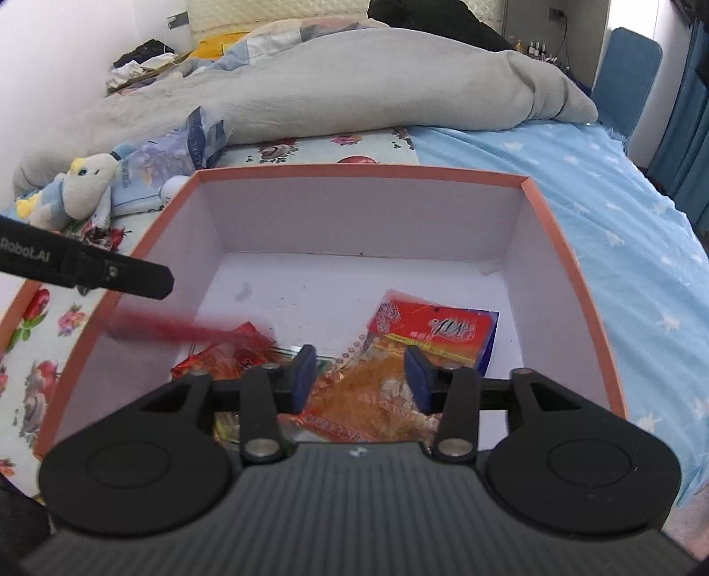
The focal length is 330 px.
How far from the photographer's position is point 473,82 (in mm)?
549

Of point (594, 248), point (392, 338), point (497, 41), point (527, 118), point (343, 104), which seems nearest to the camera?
point (392, 338)

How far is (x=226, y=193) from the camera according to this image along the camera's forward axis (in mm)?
316

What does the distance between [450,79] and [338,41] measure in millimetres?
329

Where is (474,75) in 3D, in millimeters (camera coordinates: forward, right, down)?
(556, 235, -405)

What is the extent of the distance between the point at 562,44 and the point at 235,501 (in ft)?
7.213

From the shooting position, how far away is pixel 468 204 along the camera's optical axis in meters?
0.298

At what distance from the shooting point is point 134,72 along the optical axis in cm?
125.6

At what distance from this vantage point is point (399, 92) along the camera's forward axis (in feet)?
1.757

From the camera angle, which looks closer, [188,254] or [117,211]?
[188,254]

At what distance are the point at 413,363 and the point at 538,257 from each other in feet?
0.637

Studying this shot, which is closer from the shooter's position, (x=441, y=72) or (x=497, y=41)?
(x=441, y=72)

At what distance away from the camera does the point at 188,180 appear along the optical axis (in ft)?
0.950

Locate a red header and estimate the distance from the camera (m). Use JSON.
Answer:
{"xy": [437, 323], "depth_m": 0.275}

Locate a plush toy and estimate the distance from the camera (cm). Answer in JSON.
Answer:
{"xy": [84, 186], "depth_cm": 40.0}

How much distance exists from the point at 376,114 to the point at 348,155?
112 millimetres

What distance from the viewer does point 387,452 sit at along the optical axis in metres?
0.054

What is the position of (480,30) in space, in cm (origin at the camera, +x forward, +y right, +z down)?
(79.1, 38.6, -78.1)

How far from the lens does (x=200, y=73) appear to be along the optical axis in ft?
2.511
